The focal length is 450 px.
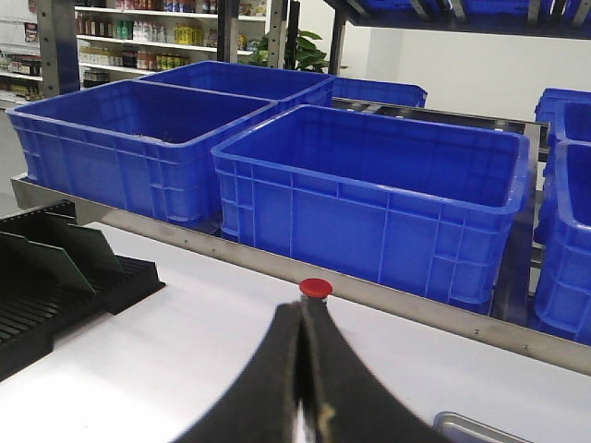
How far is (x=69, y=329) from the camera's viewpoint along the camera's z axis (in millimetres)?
541

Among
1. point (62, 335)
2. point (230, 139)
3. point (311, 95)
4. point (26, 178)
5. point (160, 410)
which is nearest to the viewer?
point (160, 410)

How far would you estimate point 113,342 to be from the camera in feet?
1.723

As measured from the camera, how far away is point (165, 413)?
0.437 metres

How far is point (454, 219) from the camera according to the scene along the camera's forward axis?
55.0 centimetres

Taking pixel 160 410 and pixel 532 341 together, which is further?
pixel 532 341

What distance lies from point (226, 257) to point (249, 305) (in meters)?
0.139

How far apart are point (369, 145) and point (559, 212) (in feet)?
1.356

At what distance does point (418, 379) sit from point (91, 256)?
44.3 cm

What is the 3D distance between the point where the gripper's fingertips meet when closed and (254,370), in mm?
36

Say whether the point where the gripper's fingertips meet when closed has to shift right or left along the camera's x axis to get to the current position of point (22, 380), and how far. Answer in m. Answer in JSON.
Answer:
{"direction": "left", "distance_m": 0.274}

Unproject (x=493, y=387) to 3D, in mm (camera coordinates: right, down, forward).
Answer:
(222, 195, 507)

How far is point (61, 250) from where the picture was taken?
515 mm

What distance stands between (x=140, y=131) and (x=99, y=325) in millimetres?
687

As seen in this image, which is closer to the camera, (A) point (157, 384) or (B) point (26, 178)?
(A) point (157, 384)

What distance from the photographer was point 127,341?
52.9cm

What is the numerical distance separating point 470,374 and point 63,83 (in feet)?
3.206

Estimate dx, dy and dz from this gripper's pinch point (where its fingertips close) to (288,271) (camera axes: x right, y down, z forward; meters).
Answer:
(-0.009, 0.060, 0.573)

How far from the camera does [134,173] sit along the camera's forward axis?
769 millimetres

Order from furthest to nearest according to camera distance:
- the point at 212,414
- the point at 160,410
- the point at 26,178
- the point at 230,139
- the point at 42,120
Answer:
the point at 26,178, the point at 42,120, the point at 230,139, the point at 160,410, the point at 212,414

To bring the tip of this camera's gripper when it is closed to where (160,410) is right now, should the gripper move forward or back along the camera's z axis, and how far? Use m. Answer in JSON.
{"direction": "forward", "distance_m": 0.322}

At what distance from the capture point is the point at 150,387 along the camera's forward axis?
0.466 meters

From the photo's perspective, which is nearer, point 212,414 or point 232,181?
point 212,414

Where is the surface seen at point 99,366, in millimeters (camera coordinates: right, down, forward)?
(-206, 166, 487)

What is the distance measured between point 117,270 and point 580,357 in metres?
0.586

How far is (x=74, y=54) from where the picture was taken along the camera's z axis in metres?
1.019

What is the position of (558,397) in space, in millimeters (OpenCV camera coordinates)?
(289, 203, 499)
